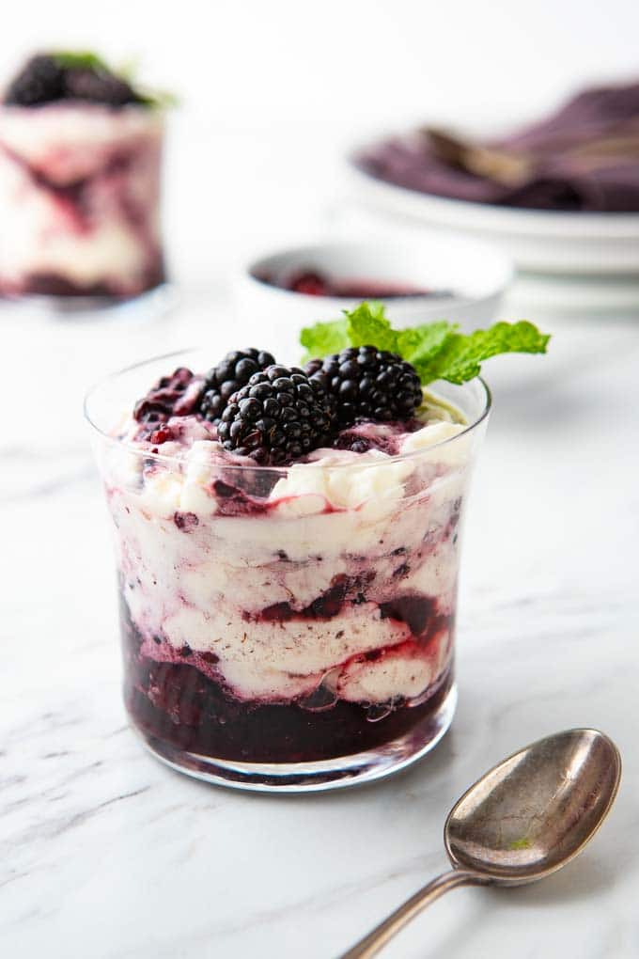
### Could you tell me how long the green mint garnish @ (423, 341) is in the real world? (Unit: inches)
2.1 inches

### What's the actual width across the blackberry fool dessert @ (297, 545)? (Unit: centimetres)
7.1 centimetres

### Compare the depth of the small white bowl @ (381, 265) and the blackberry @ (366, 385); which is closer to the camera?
The blackberry

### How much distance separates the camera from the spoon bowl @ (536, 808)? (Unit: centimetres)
35.0 centimetres

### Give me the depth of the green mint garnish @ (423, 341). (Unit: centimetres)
39.6 centimetres

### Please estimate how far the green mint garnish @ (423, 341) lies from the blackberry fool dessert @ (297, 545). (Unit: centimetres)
7.8 centimetres

